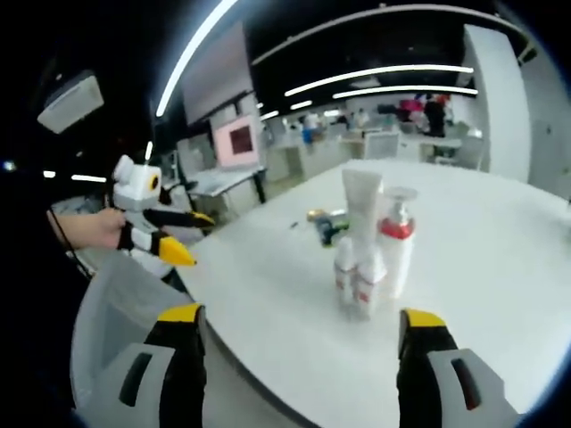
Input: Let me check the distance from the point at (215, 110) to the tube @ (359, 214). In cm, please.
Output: ~75.0 cm
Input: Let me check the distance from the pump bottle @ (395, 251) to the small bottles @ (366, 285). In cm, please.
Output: ~5.3 cm
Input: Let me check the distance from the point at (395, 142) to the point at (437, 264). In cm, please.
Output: ~179.2 cm
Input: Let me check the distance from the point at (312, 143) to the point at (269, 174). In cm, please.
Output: ~134.5 cm
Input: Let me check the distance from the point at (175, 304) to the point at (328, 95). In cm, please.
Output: ~534.3 cm
